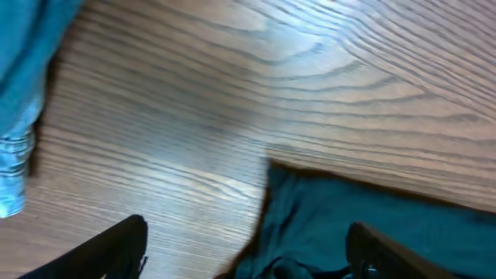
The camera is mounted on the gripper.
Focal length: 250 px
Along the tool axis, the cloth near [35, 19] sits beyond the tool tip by 1.9 inches.
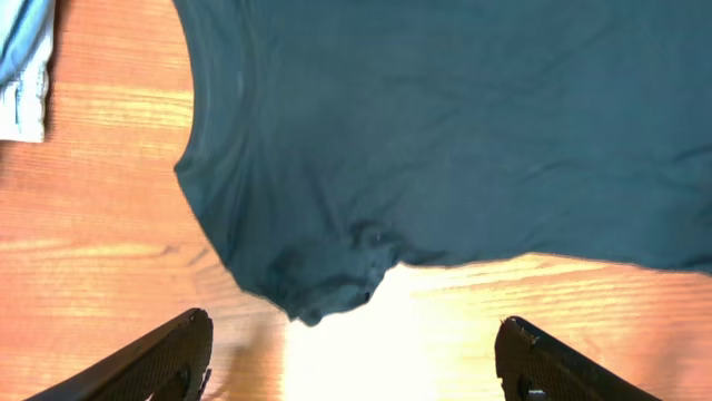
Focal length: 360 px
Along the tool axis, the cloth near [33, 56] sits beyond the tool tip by 10.9 inches.
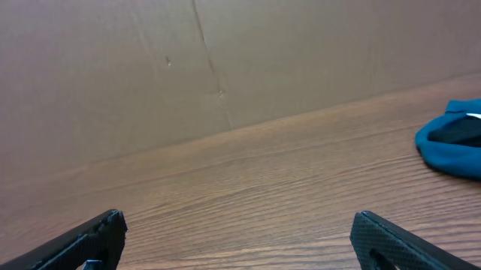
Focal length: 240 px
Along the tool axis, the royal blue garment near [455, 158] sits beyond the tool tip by 7.7 inches.
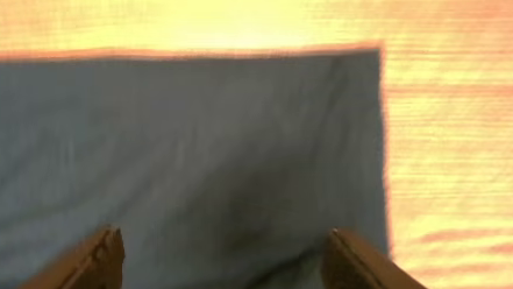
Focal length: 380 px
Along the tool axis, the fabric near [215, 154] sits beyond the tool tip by 5.4 inches.
